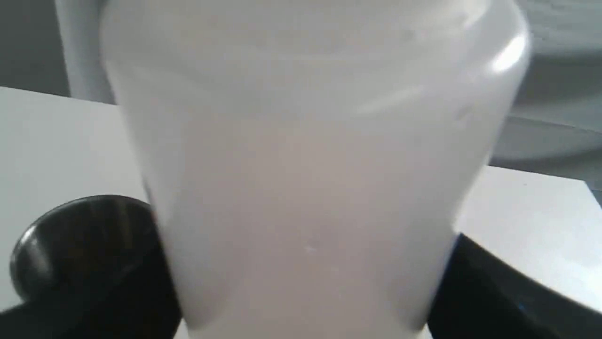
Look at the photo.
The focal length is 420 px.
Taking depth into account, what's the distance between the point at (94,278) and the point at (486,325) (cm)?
about 7.6 centimeters
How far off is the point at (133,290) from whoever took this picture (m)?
about 0.083 meters
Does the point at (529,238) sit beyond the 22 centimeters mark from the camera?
yep
